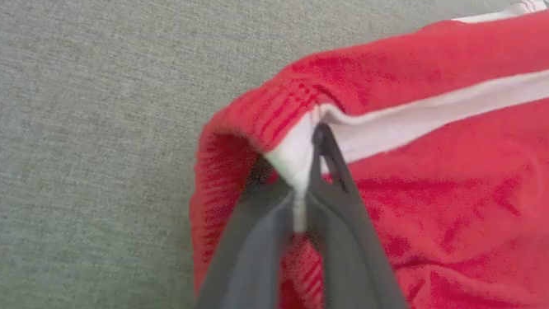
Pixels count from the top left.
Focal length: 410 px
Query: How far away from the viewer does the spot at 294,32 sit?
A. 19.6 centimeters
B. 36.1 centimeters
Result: A
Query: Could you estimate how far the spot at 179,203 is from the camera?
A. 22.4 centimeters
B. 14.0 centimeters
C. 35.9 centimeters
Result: B
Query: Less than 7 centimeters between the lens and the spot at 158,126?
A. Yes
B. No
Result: B
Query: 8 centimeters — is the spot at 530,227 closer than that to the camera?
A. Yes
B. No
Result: B
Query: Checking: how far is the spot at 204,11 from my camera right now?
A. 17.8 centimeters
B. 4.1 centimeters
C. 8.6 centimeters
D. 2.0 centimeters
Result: A
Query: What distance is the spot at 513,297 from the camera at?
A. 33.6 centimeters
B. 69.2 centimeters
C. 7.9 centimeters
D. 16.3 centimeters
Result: D
